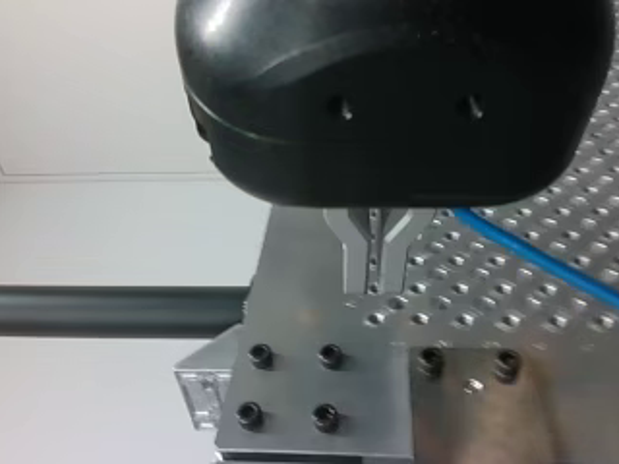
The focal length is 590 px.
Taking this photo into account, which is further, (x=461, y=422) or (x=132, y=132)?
(x=132, y=132)

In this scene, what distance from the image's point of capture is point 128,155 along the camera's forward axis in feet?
5.17

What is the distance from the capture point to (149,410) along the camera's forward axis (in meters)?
1.09

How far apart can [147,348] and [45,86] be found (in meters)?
0.72

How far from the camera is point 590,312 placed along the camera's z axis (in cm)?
26.0

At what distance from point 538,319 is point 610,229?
8.1 cm

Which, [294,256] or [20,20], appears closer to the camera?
[294,256]

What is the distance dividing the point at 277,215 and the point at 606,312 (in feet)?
0.58

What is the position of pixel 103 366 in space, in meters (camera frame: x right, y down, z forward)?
(-0.408, 0.267, 1.176)

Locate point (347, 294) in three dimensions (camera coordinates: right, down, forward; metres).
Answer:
(0.018, 0.030, 0.282)

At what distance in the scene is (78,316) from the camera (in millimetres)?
335

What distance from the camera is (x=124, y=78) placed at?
1431mm

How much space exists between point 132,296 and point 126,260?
3.547ft

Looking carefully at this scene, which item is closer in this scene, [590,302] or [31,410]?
[590,302]

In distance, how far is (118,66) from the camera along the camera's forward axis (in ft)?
4.63

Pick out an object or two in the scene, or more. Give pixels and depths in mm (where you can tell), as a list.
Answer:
- bolted metal plate (368, 410): 230 mm
- cable (592, 289)

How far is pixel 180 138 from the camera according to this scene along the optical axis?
1.52 m

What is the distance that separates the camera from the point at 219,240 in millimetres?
1394
